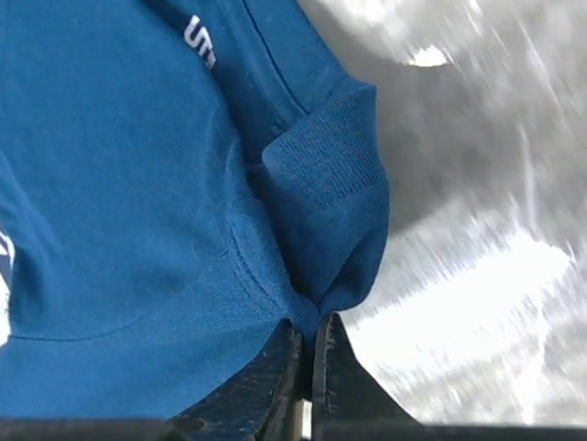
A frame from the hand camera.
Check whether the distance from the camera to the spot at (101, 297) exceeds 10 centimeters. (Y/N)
Y
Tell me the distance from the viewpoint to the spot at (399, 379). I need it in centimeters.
21.5 centimeters
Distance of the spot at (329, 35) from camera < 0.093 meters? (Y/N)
N
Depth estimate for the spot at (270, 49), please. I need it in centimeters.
19.4 centimeters
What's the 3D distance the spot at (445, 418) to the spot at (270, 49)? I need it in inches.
6.1 inches
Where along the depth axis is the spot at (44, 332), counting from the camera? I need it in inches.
12.3 inches
